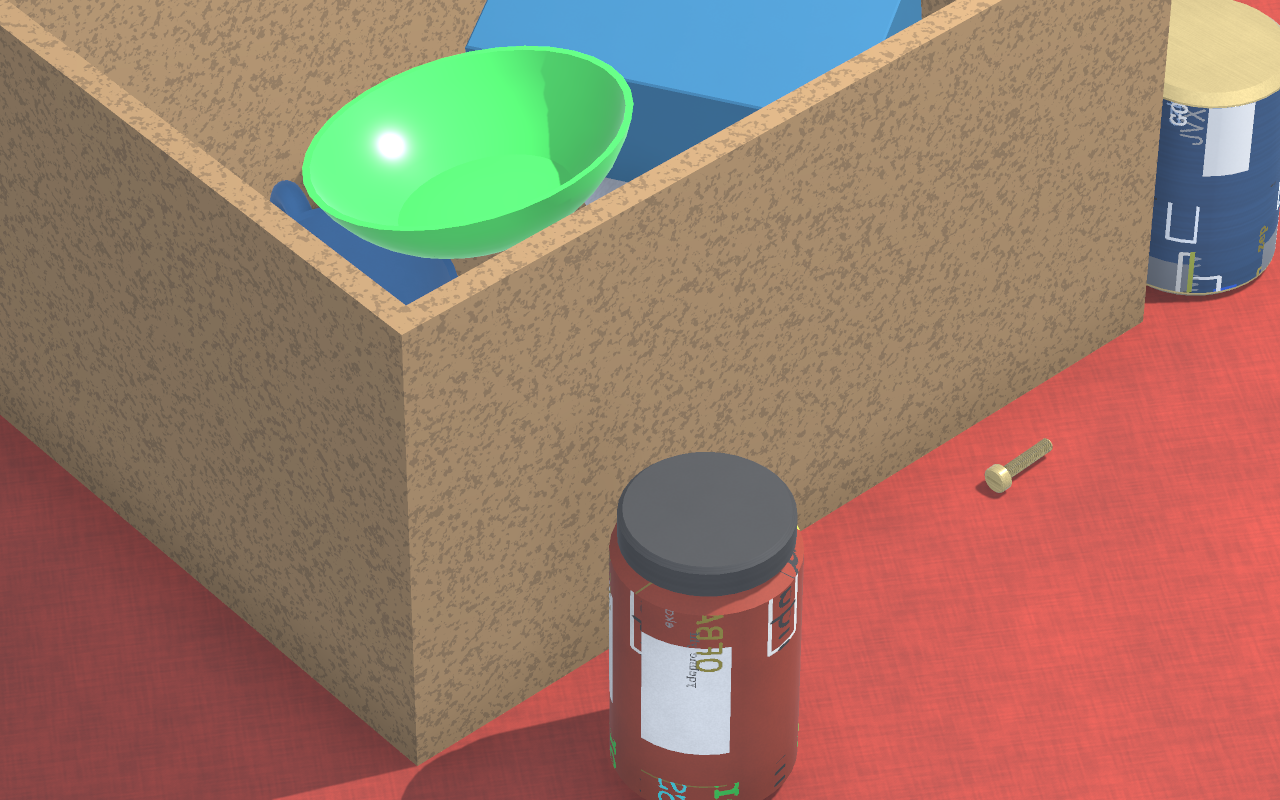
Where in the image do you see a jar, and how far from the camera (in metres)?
[705, 630], 1.909 metres

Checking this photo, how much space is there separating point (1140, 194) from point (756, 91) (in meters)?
0.186

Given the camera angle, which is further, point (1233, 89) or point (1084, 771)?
point (1233, 89)

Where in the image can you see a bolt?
(1005, 473)

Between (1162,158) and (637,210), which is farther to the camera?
(1162,158)

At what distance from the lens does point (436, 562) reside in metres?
1.941

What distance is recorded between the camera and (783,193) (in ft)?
6.468

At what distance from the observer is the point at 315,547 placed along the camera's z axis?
1984mm

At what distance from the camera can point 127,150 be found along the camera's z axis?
76.99 inches

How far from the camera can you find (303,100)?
220.9cm

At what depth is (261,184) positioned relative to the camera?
2.218 meters

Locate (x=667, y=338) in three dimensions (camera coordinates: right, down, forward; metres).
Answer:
(0.010, -0.023, 1.968)

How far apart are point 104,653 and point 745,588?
0.952ft

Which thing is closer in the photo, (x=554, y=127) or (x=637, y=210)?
(x=637, y=210)

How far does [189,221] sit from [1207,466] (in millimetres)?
454

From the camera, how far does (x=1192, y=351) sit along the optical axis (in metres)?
2.185

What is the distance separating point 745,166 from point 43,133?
10.91 inches

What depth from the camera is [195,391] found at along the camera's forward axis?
2.003 meters

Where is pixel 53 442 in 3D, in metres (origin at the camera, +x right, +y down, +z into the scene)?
(-0.241, 0.017, 2.125)
